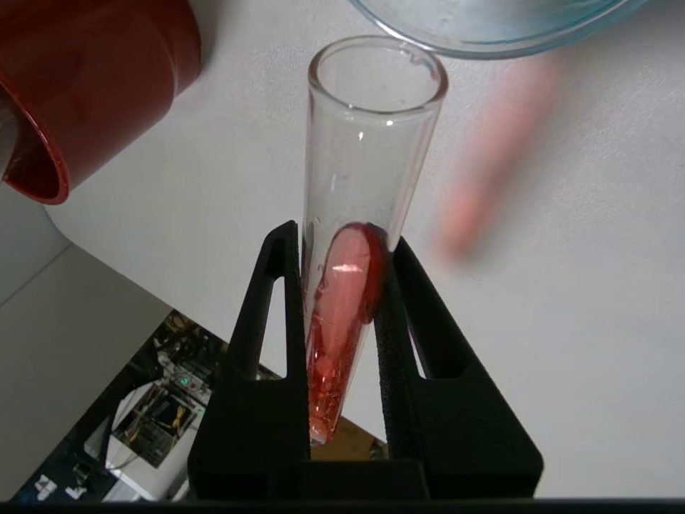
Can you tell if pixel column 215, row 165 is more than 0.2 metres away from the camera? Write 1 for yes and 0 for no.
1
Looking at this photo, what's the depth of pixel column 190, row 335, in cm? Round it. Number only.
281
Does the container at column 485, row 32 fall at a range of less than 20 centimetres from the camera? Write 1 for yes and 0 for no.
1
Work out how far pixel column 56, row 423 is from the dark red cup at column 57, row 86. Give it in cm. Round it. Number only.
73
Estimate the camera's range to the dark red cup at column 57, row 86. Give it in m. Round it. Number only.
0.14
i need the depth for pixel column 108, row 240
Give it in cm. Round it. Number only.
43
